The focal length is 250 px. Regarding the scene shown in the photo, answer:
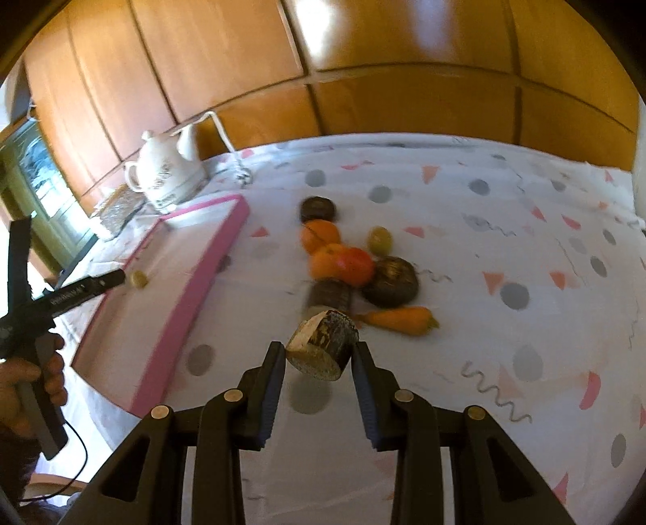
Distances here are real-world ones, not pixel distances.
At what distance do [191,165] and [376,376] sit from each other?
54.5 centimetres

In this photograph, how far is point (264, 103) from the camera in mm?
407

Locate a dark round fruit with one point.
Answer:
(390, 281)

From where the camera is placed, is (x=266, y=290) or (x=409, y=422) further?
(x=266, y=290)

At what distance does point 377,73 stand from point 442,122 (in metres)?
0.144

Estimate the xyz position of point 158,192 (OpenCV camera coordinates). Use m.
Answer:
(-0.339, -0.190, 0.428)

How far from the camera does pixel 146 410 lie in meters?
0.154

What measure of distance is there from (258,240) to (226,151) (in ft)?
1.256

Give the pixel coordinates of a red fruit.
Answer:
[355,265]

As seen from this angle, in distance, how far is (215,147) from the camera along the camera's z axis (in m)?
0.517

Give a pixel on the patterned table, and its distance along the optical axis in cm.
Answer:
(505, 250), 19.7 cm

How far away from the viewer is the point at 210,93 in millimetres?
399

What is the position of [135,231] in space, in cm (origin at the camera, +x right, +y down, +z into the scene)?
(-42.7, -11.8, 46.5)

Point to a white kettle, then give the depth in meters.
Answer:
(168, 174), 0.411 meters

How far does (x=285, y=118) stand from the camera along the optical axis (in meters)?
0.425

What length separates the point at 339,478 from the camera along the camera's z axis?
115 mm

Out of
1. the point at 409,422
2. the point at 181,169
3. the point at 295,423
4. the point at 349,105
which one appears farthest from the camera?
the point at 181,169

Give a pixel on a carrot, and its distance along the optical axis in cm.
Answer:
(400, 319), 16.9 cm

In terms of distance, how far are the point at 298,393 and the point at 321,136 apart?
464mm

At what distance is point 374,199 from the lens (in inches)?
11.56

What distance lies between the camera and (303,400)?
0.156 meters

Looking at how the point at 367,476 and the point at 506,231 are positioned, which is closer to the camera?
the point at 367,476
